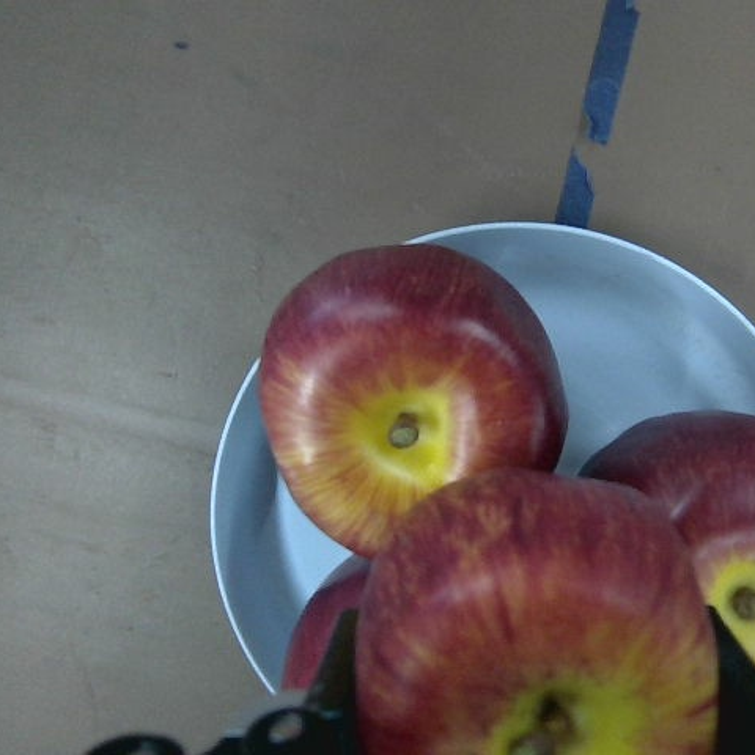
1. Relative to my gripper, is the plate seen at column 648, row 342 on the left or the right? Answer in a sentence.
With the gripper as reference, the plate seen at column 648, row 342 sits to the right.
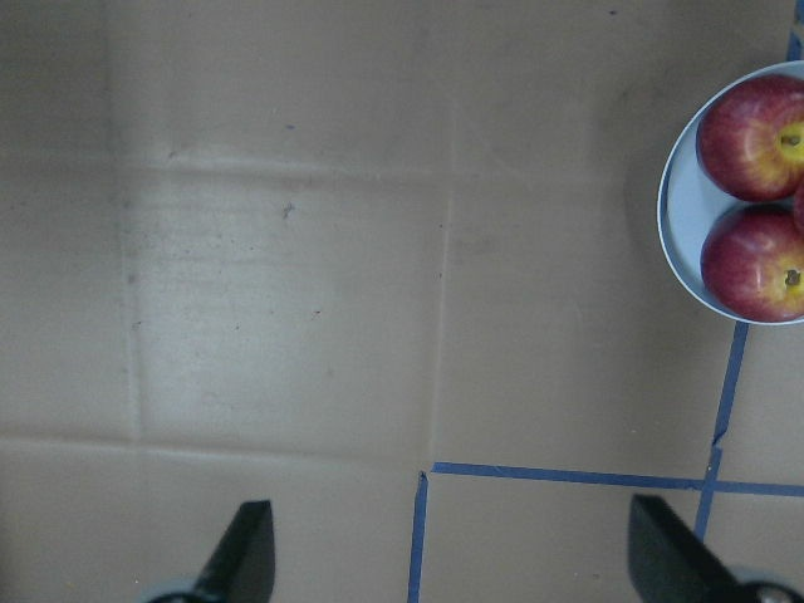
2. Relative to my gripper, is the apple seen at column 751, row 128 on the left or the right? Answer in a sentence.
With the gripper as reference, the apple seen at column 751, row 128 sits to the right.
